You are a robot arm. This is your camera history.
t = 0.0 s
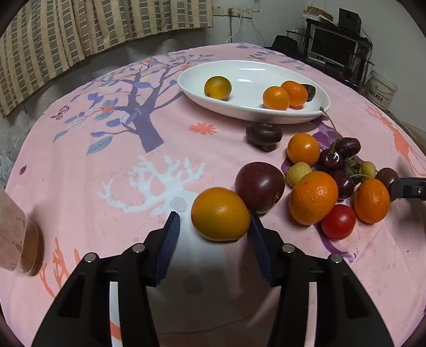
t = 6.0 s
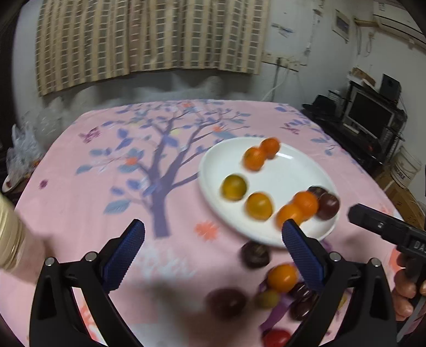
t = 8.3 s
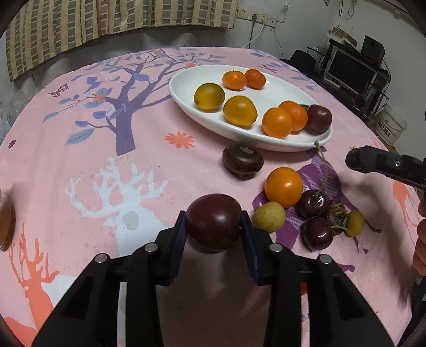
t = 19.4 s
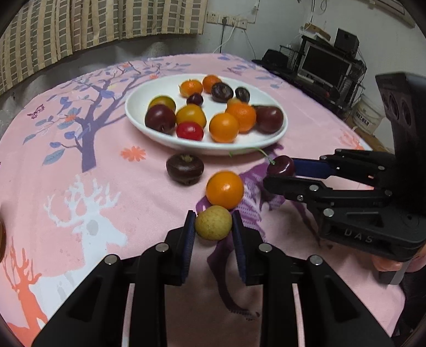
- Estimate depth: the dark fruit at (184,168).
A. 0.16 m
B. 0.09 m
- A
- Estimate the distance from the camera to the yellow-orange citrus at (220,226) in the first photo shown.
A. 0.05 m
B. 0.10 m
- B
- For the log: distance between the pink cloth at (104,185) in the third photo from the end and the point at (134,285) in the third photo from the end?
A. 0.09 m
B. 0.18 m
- B
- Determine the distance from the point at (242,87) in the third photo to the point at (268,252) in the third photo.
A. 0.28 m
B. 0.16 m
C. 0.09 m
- A
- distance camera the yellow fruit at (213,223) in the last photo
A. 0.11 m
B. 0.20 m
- A
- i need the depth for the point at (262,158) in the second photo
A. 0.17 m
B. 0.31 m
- B
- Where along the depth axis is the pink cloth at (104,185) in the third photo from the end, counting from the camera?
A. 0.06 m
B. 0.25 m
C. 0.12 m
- B
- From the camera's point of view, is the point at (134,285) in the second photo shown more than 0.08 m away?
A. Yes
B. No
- A
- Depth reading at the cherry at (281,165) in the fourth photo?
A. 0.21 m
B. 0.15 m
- B
